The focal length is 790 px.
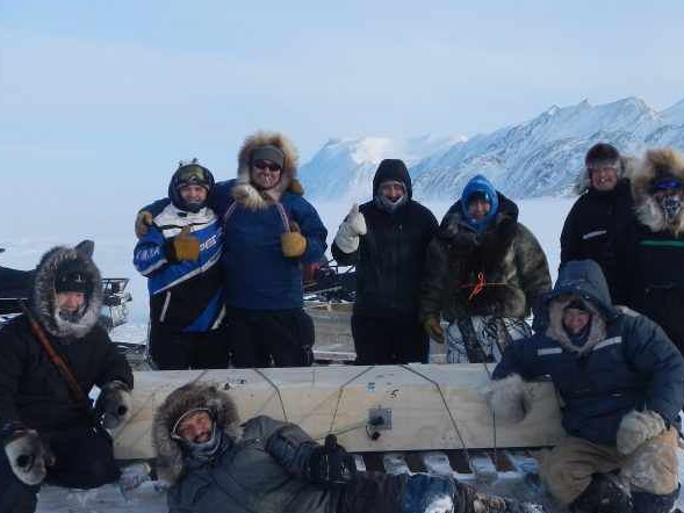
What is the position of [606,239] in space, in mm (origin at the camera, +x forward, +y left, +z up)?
(3806, -1295, 81)

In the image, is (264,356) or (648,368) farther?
(264,356)

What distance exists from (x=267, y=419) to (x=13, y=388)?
0.89 metres

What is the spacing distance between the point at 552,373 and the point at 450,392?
45 cm

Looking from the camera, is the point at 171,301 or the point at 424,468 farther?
the point at 171,301

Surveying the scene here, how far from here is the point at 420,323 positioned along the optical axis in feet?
13.2

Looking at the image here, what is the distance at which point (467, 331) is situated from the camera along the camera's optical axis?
3.89 metres

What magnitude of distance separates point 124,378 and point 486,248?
69.0 inches

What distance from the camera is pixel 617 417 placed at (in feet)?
9.44

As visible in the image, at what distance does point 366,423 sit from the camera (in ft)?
10.7

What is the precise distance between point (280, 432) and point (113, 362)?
803 mm

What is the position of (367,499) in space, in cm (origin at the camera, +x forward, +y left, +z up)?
(265, -9, -82)

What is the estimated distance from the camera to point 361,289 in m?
4.12

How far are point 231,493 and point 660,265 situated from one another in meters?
1.97

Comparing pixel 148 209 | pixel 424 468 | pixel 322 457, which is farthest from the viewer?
pixel 148 209

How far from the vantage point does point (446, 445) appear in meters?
3.26

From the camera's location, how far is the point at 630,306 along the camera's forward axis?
3459 mm

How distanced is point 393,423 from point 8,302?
13.7 feet

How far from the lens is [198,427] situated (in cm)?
268

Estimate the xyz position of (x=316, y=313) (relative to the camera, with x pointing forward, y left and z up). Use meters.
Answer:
(6.47, 0.20, -0.47)

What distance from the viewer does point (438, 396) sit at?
10.6ft

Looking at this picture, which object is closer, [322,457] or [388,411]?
[322,457]

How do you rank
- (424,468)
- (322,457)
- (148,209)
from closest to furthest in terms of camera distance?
(322,457) < (424,468) < (148,209)
